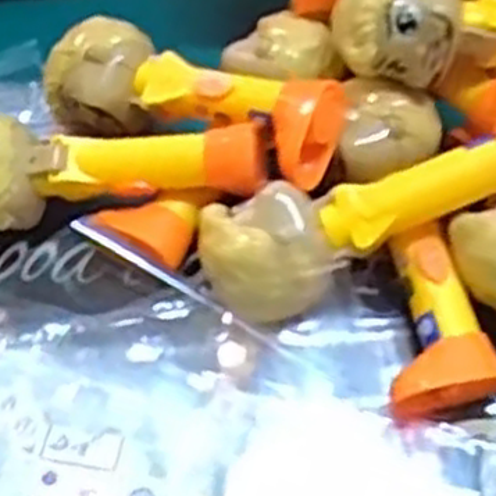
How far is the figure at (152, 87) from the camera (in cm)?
37.4
